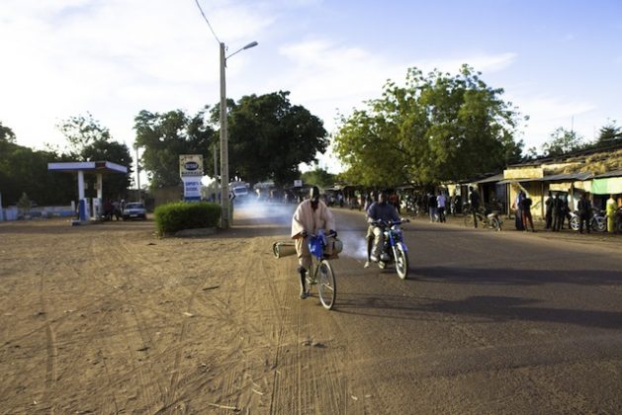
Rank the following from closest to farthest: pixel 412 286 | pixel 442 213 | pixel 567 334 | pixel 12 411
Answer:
1. pixel 12 411
2. pixel 567 334
3. pixel 412 286
4. pixel 442 213

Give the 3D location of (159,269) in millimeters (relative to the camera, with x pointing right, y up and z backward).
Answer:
(-3365, -1374, -11641)

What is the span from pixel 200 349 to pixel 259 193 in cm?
5381

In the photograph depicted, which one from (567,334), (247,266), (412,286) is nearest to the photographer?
(567,334)

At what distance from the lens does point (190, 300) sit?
805 centimetres

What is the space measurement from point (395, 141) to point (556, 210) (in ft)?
52.2

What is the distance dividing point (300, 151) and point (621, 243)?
140 ft

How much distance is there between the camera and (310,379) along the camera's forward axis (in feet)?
14.6

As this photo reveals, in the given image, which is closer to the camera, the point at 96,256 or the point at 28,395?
the point at 28,395

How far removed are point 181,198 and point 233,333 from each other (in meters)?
46.7

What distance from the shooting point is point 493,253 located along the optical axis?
39.7ft

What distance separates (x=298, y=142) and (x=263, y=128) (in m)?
4.05

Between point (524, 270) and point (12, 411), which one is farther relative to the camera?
point (524, 270)

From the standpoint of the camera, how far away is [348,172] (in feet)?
130

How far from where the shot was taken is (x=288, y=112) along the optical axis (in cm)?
5881

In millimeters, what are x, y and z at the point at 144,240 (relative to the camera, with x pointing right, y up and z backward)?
(-6060, -1208, -19094)

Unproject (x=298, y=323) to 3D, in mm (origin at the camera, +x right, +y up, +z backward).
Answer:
(-156, -1407, -6340)

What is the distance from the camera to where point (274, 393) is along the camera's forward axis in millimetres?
4195

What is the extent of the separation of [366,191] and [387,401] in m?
52.4

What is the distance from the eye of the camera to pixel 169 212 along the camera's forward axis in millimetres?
19984

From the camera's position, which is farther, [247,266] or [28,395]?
[247,266]

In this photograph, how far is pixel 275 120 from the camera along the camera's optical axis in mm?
58094

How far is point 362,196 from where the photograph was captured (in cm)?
5050
